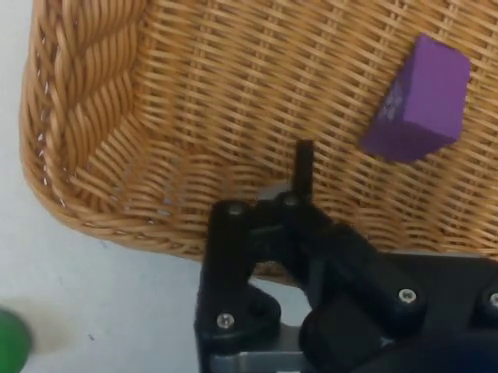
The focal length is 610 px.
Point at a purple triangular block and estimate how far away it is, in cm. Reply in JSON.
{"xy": [418, 101], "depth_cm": 25.8}
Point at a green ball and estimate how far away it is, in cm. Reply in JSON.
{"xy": [9, 346], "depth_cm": 33.8}
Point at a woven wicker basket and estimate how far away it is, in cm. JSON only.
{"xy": [119, 150], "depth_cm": 27.5}
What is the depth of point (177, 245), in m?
0.26
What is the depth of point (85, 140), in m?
0.26
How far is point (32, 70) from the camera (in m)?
0.22
